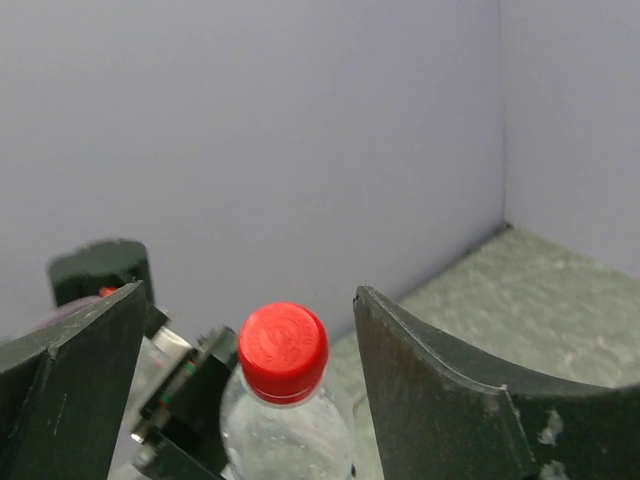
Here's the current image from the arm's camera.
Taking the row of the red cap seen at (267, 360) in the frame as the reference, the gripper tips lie above it.
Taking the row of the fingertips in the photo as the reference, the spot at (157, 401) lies below it.
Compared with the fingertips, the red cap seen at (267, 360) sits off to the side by 7 mm right.
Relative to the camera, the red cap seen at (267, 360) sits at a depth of 143 mm.
